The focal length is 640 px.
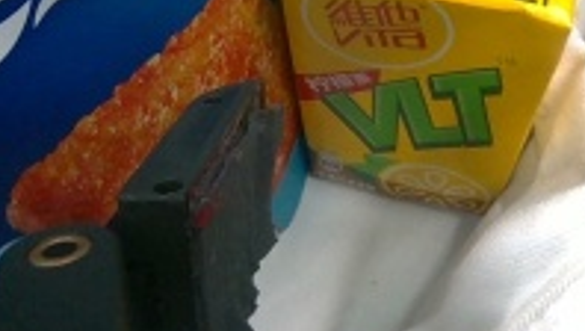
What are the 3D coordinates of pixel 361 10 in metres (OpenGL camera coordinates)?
(0.015, 0.034, -0.137)

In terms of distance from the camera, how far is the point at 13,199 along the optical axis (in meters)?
0.12

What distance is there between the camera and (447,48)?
0.460 feet

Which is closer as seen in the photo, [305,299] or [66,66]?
[66,66]

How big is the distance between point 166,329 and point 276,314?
0.431 ft

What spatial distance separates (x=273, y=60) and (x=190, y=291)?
9.4 cm

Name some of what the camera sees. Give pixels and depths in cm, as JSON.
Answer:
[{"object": "yellow carton", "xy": [432, 36], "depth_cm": 13.8}]

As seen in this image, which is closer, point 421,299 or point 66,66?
point 66,66

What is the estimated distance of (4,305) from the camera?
6.7 cm

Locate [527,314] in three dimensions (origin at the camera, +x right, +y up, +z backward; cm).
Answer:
(5.1, -3.2, -13.6)

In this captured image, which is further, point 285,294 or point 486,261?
point 285,294

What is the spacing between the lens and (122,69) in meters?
0.12

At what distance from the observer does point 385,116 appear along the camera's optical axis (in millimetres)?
173

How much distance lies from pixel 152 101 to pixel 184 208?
6.4 centimetres

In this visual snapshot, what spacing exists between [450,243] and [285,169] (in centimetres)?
6.0

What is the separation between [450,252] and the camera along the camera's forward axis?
20.8 cm

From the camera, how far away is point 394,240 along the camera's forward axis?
0.21 metres

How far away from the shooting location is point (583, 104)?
0.537 feet
